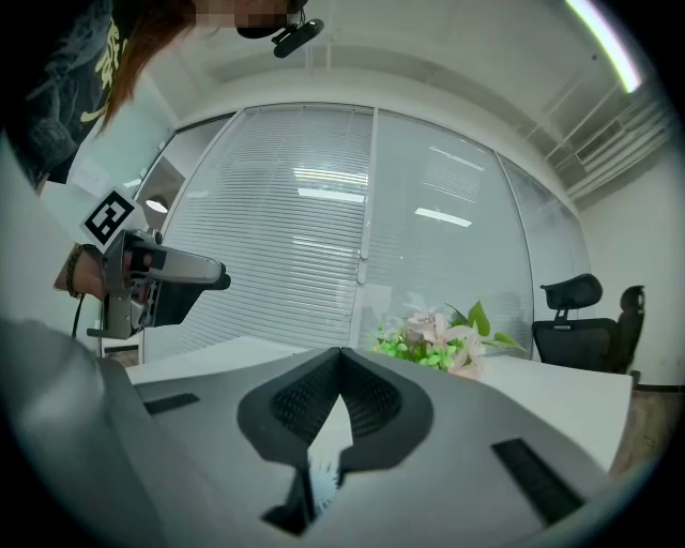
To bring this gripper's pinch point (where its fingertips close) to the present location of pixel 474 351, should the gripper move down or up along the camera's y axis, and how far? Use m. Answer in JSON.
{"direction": "down", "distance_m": 0.046}

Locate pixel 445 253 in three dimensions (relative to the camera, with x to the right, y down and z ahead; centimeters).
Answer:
(46.5, -7.8, 65.4)

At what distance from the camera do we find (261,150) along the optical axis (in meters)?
0.769

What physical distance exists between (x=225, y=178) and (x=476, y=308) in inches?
45.01

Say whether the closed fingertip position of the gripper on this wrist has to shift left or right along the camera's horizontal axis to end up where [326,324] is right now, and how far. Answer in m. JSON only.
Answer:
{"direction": "left", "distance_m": 0.051}

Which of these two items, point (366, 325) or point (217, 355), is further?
point (366, 325)

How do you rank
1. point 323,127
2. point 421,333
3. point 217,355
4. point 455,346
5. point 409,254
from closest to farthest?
1. point 455,346
2. point 421,333
3. point 217,355
4. point 409,254
5. point 323,127

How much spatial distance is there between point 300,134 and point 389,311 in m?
1.115

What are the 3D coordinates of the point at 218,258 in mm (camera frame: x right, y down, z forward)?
(-550, -53, 616)

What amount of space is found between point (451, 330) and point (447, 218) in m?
0.726

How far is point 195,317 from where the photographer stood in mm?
550

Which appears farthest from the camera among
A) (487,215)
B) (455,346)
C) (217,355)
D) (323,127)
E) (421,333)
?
(323,127)

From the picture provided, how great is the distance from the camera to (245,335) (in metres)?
0.553

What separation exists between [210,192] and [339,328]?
0.970m

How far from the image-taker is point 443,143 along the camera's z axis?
32.85 inches

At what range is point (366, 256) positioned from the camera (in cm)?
61.8

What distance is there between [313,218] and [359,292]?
367 mm

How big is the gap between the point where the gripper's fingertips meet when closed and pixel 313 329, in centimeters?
50.4

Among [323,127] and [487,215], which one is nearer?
[487,215]

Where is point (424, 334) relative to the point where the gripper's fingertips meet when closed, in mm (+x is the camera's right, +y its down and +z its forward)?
(111, 29, 79)

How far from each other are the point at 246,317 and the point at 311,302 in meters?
0.271

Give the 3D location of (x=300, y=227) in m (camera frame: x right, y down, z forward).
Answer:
(-0.180, -0.183, 0.661)

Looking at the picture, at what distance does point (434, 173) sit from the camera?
2.483ft

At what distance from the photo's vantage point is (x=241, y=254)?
62.5 centimetres

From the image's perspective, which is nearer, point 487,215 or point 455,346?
point 455,346

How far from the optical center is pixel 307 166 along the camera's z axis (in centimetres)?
74.3

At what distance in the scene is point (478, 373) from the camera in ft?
0.455
